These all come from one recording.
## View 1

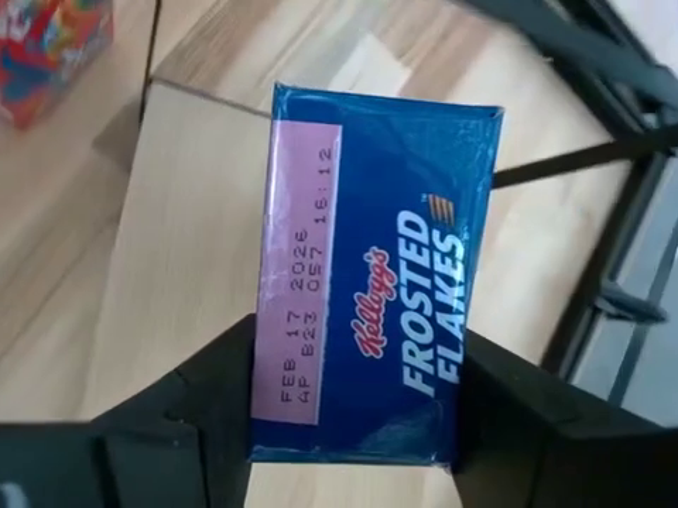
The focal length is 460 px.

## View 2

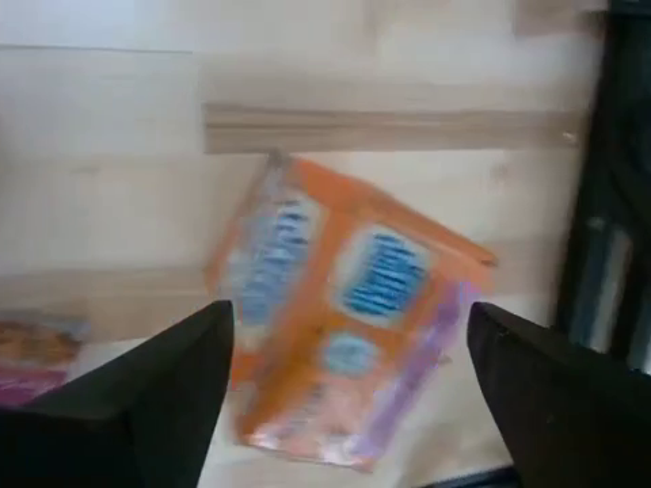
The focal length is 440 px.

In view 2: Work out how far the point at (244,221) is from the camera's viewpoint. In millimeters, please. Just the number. 209
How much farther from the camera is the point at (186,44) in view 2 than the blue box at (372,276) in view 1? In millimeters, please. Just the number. 100
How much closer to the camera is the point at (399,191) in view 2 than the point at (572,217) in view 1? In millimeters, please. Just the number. 183
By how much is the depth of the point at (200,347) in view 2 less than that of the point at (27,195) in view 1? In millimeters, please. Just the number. 143
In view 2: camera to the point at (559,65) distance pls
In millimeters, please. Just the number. 231
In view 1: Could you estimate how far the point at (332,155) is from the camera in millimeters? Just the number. 81
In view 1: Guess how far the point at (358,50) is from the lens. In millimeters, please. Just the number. 320
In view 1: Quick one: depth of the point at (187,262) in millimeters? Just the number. 223
